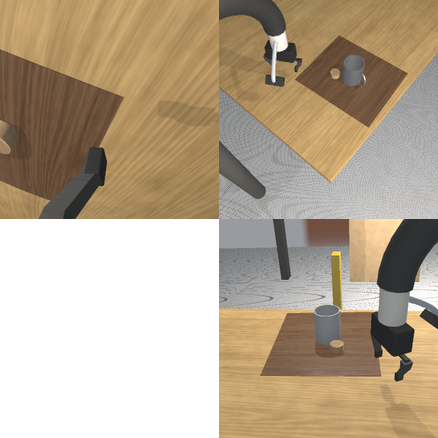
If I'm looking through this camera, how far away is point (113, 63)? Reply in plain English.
From the look of it, point (113, 63) is 5.9 inches from the camera.
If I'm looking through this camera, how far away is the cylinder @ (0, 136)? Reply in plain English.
From the look of it, the cylinder @ (0, 136) is 8.3 inches from the camera.
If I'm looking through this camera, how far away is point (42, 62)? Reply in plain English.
From the look of it, point (42, 62) is 6.3 inches from the camera.
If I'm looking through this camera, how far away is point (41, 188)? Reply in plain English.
From the look of it, point (41, 188) is 13.3 inches from the camera.
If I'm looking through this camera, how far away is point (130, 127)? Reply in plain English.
From the look of it, point (130, 127) is 7.6 inches from the camera.
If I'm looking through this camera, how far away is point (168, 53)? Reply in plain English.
From the look of it, point (168, 53) is 5.4 inches from the camera.
